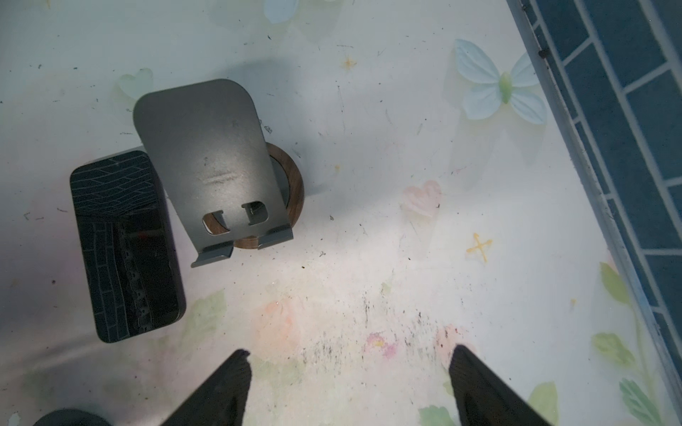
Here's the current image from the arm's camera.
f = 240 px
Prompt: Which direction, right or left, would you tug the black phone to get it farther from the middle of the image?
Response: left

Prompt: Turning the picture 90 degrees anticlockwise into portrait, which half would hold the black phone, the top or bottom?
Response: bottom

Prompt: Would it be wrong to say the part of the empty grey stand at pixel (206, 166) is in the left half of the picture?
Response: no

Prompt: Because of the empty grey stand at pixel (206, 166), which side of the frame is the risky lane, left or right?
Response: left

